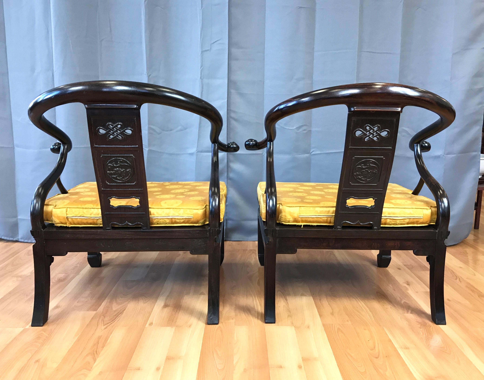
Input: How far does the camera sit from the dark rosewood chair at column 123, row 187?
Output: about 170cm
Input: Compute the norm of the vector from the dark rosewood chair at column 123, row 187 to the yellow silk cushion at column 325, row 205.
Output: about 71cm
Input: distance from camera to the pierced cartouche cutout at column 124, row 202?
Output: about 175cm
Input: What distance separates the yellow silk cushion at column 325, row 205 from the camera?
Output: about 179cm
